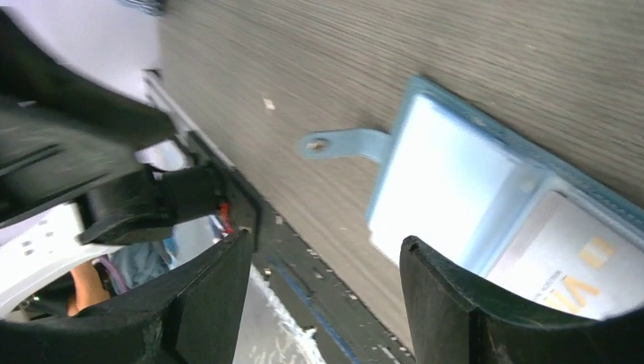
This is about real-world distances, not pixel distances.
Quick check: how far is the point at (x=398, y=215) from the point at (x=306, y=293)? About 178 mm.
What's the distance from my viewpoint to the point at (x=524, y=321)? About 61 mm.
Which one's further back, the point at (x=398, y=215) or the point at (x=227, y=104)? The point at (x=227, y=104).
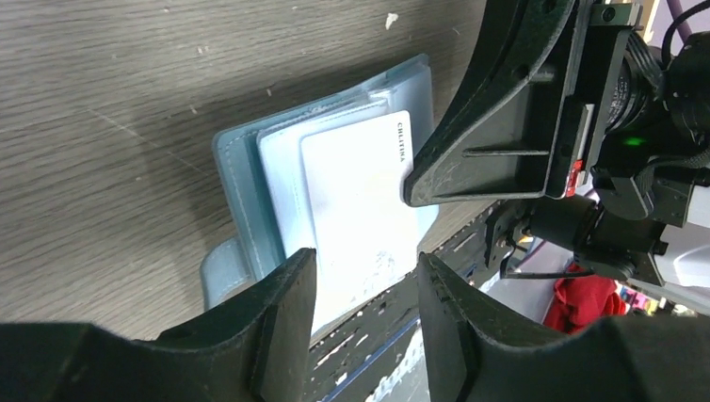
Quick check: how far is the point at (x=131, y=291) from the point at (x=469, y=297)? About 140 mm.
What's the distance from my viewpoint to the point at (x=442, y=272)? About 113 mm.
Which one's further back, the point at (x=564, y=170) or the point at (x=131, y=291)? The point at (x=564, y=170).
